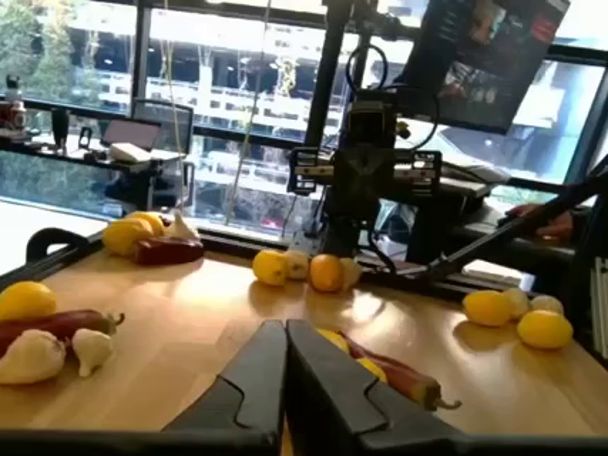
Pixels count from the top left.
- Closer to the jaws, the small white garlic bulb at (90, 342) or is it the lemon at (27, 299)? Tell me briefly.
- Looks like the small white garlic bulb.
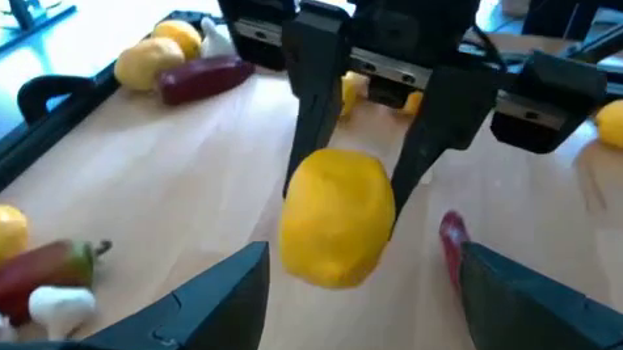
- Closer to the jaws, the lemon at (337, 218) or is it the pepper at (57, 264)? Tell me briefly.
- Looks like the lemon.
